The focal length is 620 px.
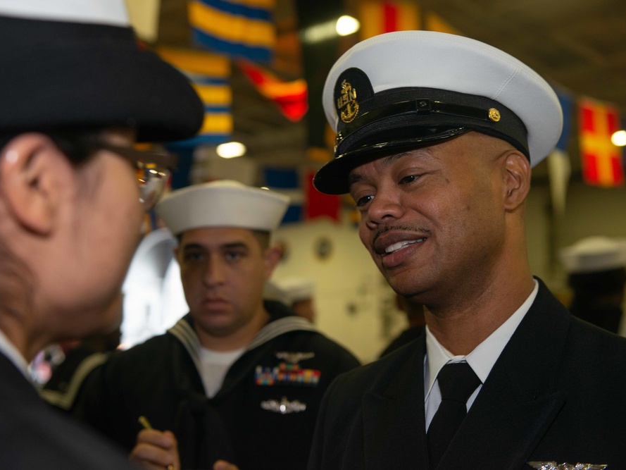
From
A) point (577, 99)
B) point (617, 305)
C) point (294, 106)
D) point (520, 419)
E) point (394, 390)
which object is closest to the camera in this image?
point (520, 419)

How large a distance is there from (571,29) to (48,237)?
715 cm

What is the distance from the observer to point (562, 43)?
23.3 feet

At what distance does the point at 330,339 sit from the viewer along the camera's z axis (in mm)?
2723

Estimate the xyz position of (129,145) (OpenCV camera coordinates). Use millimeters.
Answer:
(-252, -122, 840)

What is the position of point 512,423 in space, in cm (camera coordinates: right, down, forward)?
(42, 39, 130)

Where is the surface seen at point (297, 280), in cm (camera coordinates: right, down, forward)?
(-15, 44, 587)

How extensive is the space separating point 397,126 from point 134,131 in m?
0.74

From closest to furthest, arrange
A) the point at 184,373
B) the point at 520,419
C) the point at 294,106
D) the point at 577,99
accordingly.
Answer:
1. the point at 520,419
2. the point at 184,373
3. the point at 294,106
4. the point at 577,99

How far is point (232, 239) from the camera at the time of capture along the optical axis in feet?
9.07

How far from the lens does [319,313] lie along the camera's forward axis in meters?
14.1

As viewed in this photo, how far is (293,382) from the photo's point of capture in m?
2.48

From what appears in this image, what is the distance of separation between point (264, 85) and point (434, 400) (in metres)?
5.04

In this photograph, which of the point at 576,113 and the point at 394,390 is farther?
the point at 576,113

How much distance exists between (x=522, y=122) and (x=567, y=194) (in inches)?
525

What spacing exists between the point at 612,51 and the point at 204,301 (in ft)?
22.0

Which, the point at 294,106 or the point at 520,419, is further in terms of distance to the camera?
the point at 294,106

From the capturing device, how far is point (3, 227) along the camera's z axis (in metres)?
0.74

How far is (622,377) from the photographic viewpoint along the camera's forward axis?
4.22 feet

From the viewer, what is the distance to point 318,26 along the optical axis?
13.2 ft

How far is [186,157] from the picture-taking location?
4.92 m

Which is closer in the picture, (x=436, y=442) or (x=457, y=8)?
(x=436, y=442)

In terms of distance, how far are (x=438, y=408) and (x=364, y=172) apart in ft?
1.95
